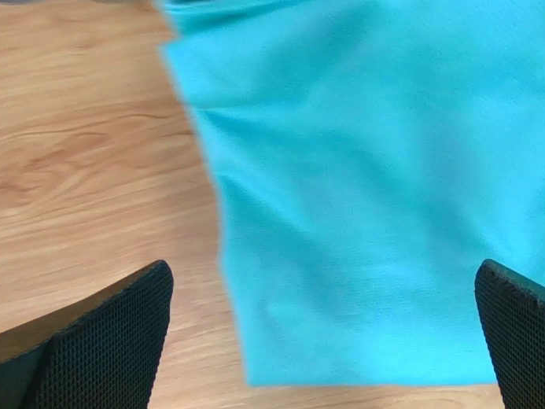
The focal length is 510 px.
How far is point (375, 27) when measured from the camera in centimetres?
20.7

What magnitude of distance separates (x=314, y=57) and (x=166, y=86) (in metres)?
0.12

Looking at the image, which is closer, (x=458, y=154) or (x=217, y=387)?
(x=458, y=154)

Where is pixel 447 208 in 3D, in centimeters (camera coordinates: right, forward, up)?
(7.9, 22.1, -0.2)

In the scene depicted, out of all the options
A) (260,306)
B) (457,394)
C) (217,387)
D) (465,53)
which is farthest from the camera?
(217,387)

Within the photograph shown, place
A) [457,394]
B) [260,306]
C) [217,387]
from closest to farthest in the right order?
[260,306]
[457,394]
[217,387]

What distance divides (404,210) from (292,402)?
141 mm

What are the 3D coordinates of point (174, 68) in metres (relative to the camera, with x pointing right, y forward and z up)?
(-0.039, 0.213, 0.056)

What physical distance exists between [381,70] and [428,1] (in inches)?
1.30

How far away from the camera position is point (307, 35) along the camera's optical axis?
0.684 ft

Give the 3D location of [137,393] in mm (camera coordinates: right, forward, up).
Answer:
(-32, 125, -45)

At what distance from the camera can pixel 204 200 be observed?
0.30m

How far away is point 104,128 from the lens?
0.31 m

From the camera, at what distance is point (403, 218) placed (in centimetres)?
22.5

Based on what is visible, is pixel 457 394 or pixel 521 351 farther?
pixel 457 394

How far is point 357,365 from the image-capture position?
227mm

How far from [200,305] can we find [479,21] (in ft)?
0.69

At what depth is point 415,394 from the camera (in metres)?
0.28

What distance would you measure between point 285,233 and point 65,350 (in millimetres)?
151

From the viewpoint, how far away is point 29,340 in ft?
0.30

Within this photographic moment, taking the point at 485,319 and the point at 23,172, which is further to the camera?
the point at 23,172

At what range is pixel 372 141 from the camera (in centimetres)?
22.5

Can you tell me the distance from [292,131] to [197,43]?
0.06 meters
